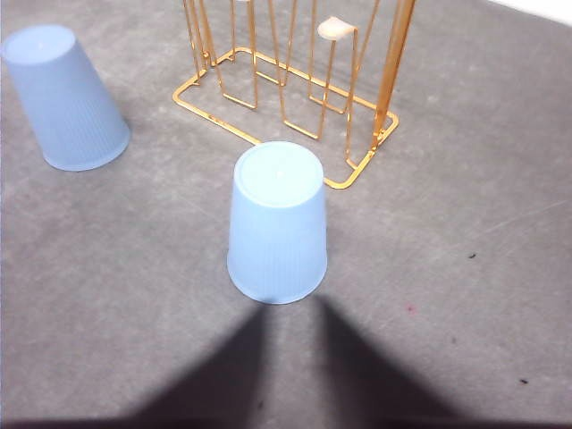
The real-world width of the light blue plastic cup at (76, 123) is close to 0.068 m.
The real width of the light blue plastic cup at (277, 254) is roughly 0.066 m.
